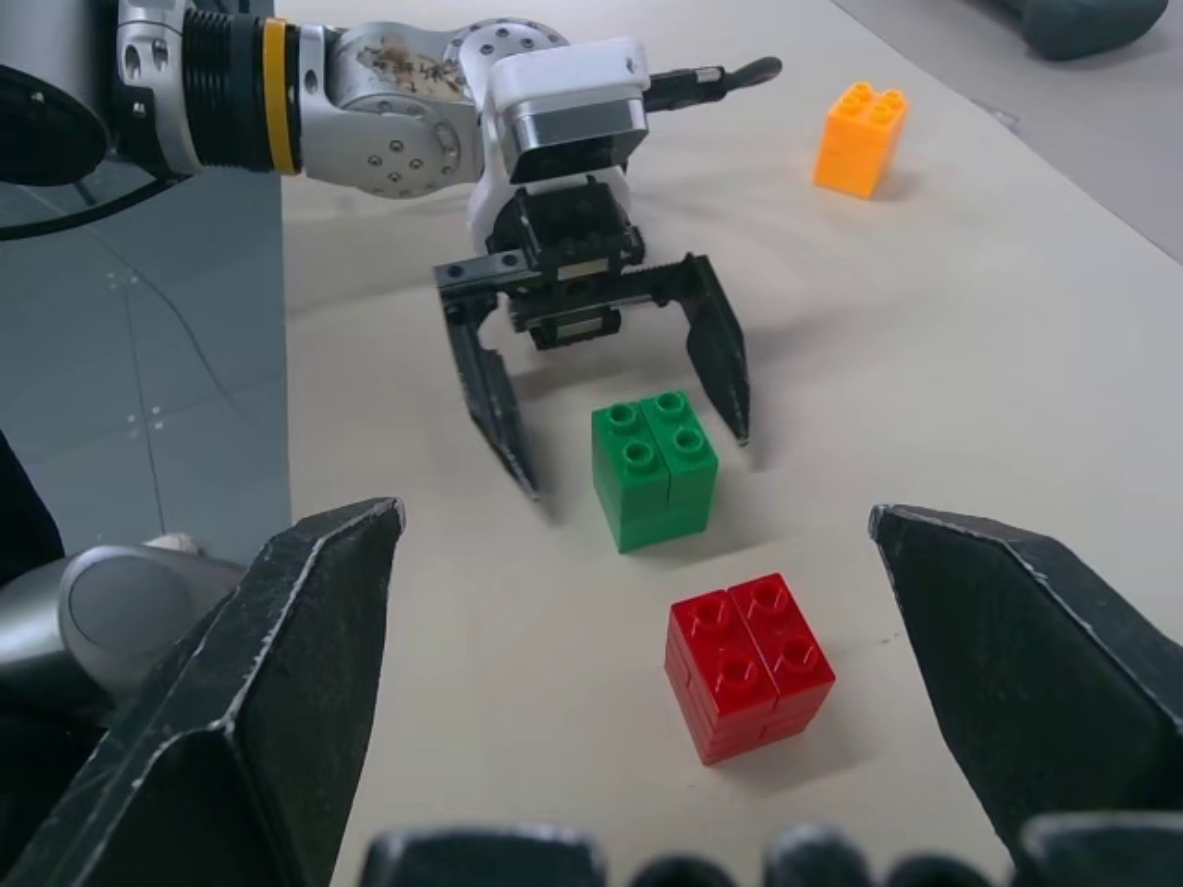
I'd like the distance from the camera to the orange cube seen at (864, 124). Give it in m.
0.34 m

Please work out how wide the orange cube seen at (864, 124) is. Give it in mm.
33 mm

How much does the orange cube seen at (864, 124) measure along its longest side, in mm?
49 mm

